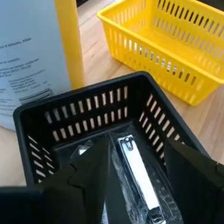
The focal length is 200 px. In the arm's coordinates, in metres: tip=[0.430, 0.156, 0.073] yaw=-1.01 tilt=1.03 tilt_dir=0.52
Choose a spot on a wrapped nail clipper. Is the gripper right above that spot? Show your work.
Wrapped nail clipper: at (138, 180)
Going straight down, the gripper lands at: (127, 190)
Gap right in the image ~ 0.009 m
Gap up in the image ~ 0.007 m
Image right, in the arm's axes = (cos(yaw), sin(yaw)) = (cos(-1.01), sin(-1.01)) = (0.532, -0.847)
Image up, in the arm's axes = (-sin(yaw), cos(yaw)) = (0.847, 0.532)
Move = gap right * image right + gap up * image up = 0.009 * (0.532, -0.847) + 0.007 * (0.847, 0.532) = (0.011, -0.004) m
Goal = tip + move = (0.430, 0.156) + (0.011, -0.004) = (0.441, 0.152) m
Distance to move = sqrt(0.011**2 + (-0.004)**2) = 0.012 m
Lined up (within 0.02 m)? 0.012 < 0.02, so yes
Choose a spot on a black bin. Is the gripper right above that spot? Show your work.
Black bin: at (105, 121)
Going straight down, the gripper lands at: (127, 190)
Gap right in the image ~ -0.020 m
Gap up in the image ~ 0.064 m
Image right, in the arm's axes = (cos(yaw), sin(yaw)) = (cos(-1.01), sin(-1.01)) = (0.532, -0.847)
Image up, in the arm's axes = (-sin(yaw), cos(yaw)) = (0.847, 0.532)
Move = gap right * image right + gap up * image up = -0.020 * (0.532, -0.847) + 0.064 * (0.847, 0.532) = (0.044, 0.051) m
Goal = tip + move = (0.430, 0.156) + (0.044, 0.051) = (0.474, 0.207) m
Distance to move = sqrt(0.044**2 + 0.051**2) = 0.067 m
Lined up (within 0.02 m)? 0.067 >= 0.02, so no
